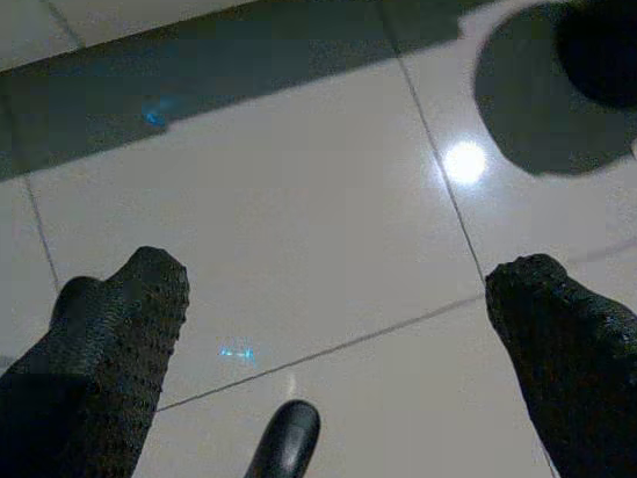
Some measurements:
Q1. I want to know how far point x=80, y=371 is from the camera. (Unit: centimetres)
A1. 6.1 centimetres

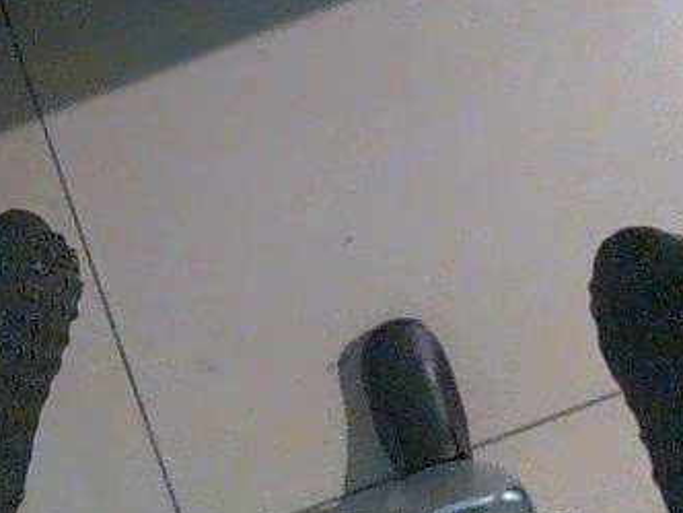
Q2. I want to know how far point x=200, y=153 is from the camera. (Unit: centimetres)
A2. 66.2 centimetres

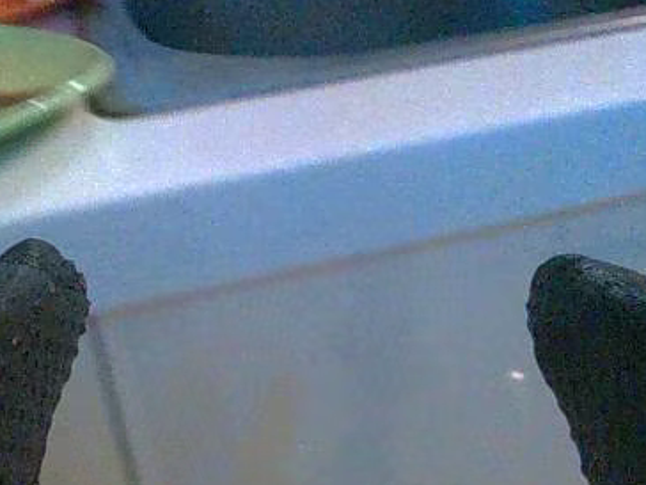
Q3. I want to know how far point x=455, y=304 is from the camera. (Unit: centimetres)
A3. 25.6 centimetres

